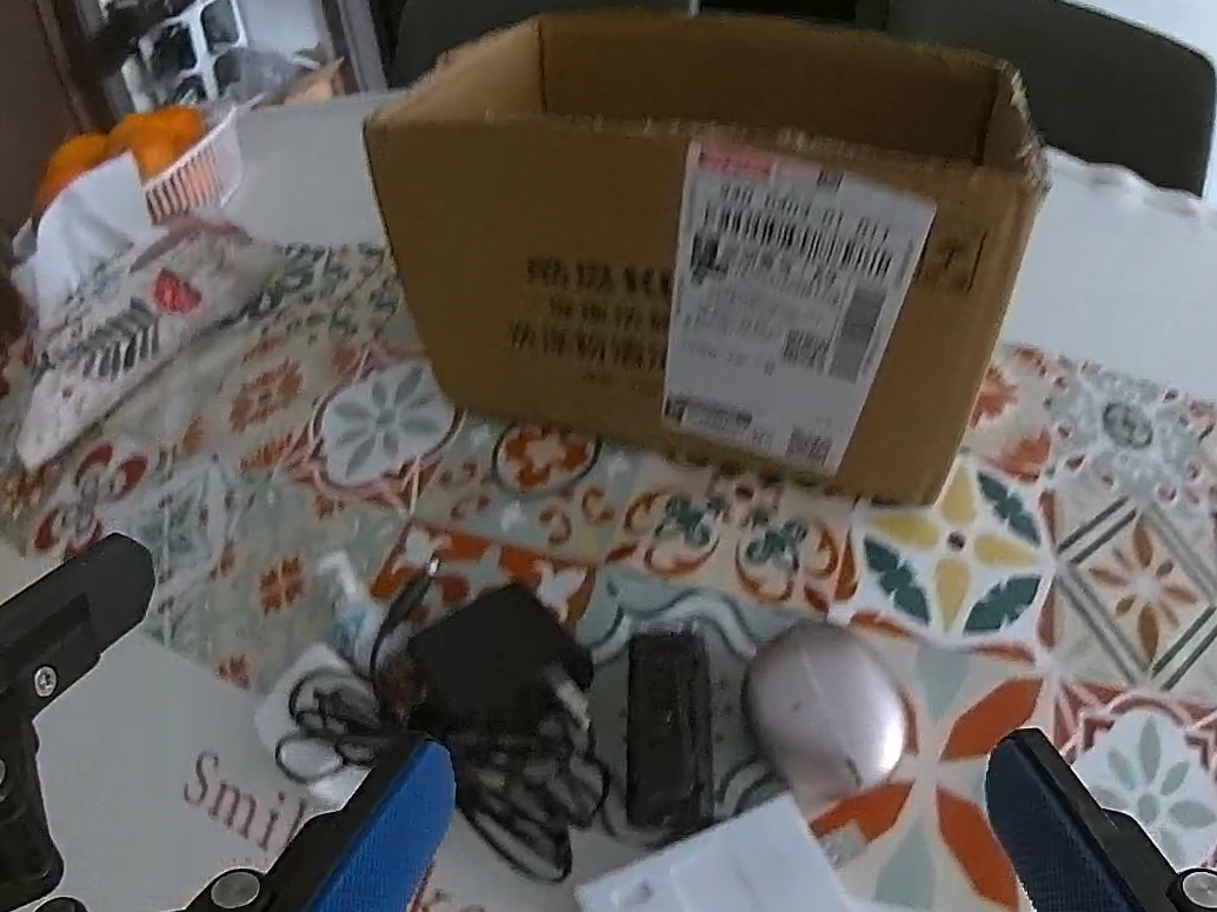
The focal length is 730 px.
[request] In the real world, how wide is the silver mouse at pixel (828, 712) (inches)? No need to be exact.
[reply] 2 in
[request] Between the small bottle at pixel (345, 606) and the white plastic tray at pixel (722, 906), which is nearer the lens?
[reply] The white plastic tray
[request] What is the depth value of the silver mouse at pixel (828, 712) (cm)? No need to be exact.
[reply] 22 cm
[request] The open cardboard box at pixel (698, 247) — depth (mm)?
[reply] 219 mm
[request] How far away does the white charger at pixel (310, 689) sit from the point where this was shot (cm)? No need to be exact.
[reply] 22 cm
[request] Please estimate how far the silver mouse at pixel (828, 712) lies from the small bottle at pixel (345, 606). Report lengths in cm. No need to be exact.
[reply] 18 cm
